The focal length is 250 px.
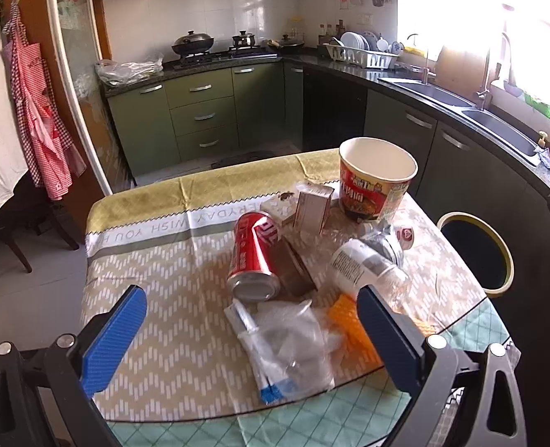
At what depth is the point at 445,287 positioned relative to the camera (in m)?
0.316

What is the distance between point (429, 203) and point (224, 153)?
154.0cm

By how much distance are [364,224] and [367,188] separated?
0.053 metres

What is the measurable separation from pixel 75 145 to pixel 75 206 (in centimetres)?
38.1

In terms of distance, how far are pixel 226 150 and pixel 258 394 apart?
1.905 meters

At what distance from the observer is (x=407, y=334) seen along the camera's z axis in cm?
7.3

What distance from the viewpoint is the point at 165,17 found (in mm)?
1418

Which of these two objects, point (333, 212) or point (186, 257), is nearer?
point (186, 257)

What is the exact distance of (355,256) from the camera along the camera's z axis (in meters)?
0.284

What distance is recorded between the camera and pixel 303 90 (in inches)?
60.24

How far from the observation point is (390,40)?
122.9 cm

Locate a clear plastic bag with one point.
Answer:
(286, 350)

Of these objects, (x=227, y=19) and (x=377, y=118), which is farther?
(x=227, y=19)

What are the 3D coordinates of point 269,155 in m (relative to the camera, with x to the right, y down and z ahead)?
(-0.043, -0.538, 1.983)

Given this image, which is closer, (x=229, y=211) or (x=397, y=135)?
(x=229, y=211)

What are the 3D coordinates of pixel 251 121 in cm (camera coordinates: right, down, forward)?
(-17.3, -78.9, 184.8)

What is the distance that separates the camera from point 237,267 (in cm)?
28.2

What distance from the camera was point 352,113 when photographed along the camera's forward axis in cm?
118.5

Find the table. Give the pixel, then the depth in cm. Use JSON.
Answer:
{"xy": [171, 343], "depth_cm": 26.9}
